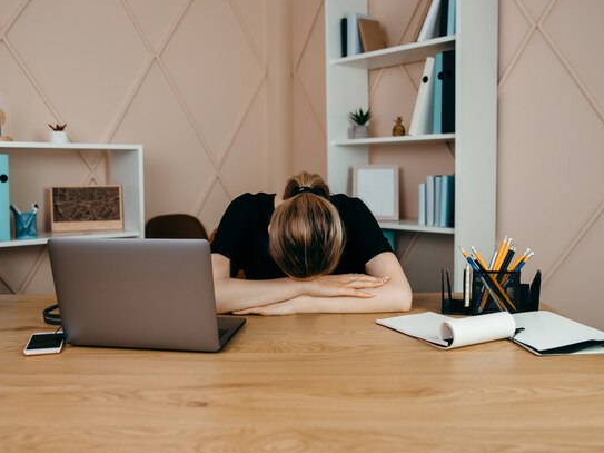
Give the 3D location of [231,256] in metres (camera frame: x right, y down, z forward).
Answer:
(-0.21, 0.09, 1.79)

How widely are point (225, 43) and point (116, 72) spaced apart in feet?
2.44

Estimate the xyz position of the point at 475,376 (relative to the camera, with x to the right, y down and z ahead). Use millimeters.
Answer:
(291, 252, 1012)

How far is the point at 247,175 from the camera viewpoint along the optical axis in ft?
12.1

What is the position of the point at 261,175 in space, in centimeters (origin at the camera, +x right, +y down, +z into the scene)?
(-25, -32, 378)

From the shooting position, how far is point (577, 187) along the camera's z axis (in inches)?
96.6

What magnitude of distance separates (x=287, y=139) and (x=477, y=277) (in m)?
2.54

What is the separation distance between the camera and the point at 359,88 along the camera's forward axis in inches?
125

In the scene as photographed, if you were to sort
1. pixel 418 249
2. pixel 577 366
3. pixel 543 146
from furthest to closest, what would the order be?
pixel 418 249 → pixel 543 146 → pixel 577 366

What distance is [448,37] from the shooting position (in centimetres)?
251

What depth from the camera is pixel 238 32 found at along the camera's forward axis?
11.9 feet

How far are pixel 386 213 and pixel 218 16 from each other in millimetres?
1563

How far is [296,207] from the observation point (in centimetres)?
140

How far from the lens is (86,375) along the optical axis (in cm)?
102

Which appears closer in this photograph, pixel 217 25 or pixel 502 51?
pixel 502 51

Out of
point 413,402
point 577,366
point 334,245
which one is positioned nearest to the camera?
point 413,402

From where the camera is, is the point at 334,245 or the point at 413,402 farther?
the point at 334,245

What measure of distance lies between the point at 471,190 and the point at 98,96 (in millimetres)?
1891

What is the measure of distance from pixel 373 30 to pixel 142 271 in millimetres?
2279

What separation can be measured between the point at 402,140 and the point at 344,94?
1.63 feet

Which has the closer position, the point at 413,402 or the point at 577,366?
the point at 413,402

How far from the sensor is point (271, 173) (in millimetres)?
3798

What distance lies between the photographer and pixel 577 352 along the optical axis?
1.15m
